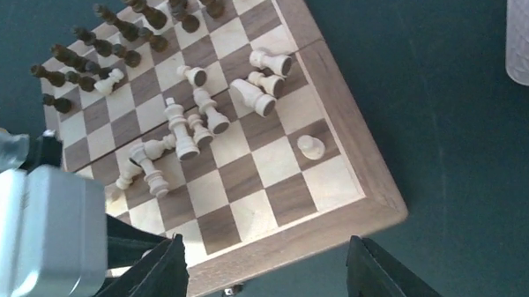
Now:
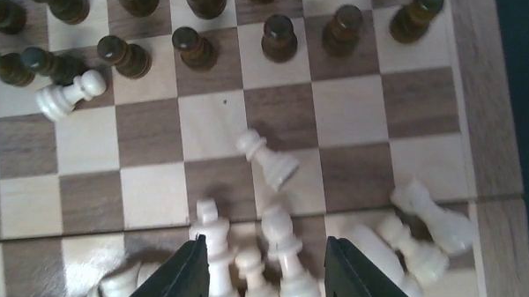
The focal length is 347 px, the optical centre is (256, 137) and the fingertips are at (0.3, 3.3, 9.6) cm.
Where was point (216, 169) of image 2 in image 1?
[176, 89]
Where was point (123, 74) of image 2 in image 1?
[129, 64]
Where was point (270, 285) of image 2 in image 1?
[205, 129]
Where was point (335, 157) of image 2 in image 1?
[226, 60]
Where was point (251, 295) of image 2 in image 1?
[196, 134]
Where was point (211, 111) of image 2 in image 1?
[169, 65]
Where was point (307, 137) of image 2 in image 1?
[212, 58]
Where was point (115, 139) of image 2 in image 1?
[132, 96]
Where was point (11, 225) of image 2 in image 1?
[93, 154]
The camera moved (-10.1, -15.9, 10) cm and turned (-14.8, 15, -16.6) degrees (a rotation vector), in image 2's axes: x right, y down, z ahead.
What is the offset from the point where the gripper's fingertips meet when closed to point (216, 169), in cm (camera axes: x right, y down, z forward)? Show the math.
In image 1: (176, 89)
Lens distortion: small
Corrected for the turn = (176, 89) rotated by (14.8, -15, 16.6) degrees = (96, -58)
Parallax in y = -58 - 169 = -227 px
Pixels from centre = -58 - 137 = -195 px
Depth = (focal length * move down - pixels from centre * move ahead) / parallax = (347 * (-15.9) - (-195) * 10) / (-227) = (-5517.3 - (-1950)) / (-227) = -3567.3 / (-227) = 15.7 cm
Right of the camera = (x - centre x) * depth / focal length = (216 - 256) * 15.7 / 347 = -1.8 cm
Down from the camera = (y - centre y) * depth / focal length = (169 - 137) * 15.7 / 347 = 1.4 cm
Offset = (right, down, depth) - fingertips = (-1.8, 1.4, 15.7) - (0.3, 3.3, 9.6) = (-2.1, -1.9, 6.1) cm
Between the fingers? no
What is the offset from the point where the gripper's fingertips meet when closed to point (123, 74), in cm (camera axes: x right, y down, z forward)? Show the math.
In image 1: (129, 64)
Lens distortion: small
Corrected for the turn = (129, 64) rotated by (14.8, -15, 16.6) degrees = (40, -116)
Parallax in y = -116 - 74 = -190 px
Pixels from centre = -116 - 137 = -253 px
Depth = (focal length * move down - pixels from centre * move ahead) / parallax = (347 * (-15.9) - (-253) * 10) / (-190) = (-5517.3 - (-2530)) / (-190) = -2987.3 / (-190) = 15.7 cm
Right of the camera = (x - centre x) * depth / focal length = (123 - 256) * 15.7 / 347 = -6.0 cm
Down from the camera = (y - centre y) * depth / focal length = (74 - 137) * 15.7 / 347 = -2.9 cm
Offset = (right, down, depth) - fingertips = (-6.0, -2.9, 15.7) - (0.3, 3.3, 9.6) = (-6.3, -6.2, 6.1) cm
Between the fingers? no
